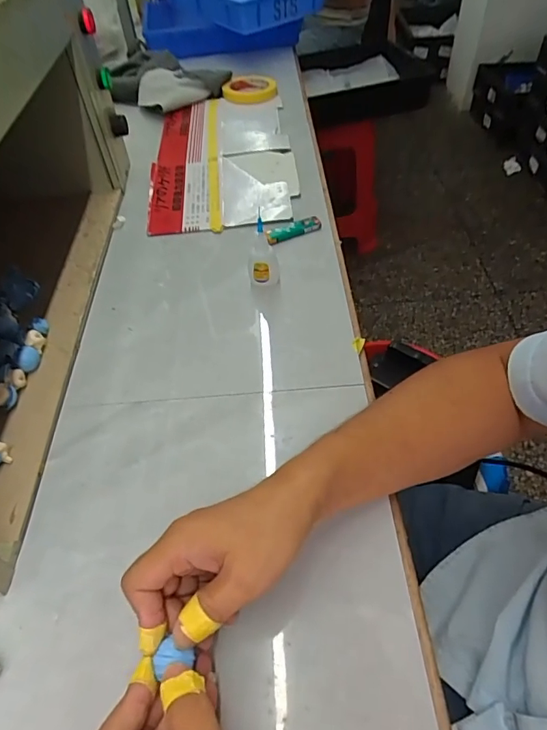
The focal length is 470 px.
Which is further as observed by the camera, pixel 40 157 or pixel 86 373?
pixel 40 157

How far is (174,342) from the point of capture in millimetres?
526

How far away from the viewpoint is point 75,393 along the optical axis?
0.488 m

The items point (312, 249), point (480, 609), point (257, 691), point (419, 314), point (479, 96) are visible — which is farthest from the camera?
point (479, 96)

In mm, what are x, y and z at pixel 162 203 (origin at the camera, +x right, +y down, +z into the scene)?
(-164, -239, 697)

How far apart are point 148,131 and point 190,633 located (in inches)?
34.39

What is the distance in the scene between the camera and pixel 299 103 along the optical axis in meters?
0.870

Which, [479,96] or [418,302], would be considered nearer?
[418,302]

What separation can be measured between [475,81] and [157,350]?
92.29 inches

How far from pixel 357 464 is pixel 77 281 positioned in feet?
1.380

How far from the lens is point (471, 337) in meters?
1.443

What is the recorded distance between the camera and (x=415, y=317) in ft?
4.918

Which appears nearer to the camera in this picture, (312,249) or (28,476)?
(28,476)

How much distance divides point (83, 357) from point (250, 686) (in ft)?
1.160

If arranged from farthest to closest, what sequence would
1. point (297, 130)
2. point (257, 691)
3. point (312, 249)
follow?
point (297, 130) → point (312, 249) → point (257, 691)

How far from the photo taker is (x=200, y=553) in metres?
0.301

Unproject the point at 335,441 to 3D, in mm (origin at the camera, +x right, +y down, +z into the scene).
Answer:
(47, 58, 358)

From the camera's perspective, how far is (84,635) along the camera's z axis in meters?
0.349

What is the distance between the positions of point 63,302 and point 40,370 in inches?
3.86

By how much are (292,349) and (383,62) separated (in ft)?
4.449

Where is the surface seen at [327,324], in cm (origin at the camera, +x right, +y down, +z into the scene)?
(6.2, -4.7, 54.2)

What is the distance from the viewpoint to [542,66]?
1.857 m

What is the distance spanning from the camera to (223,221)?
65.9cm
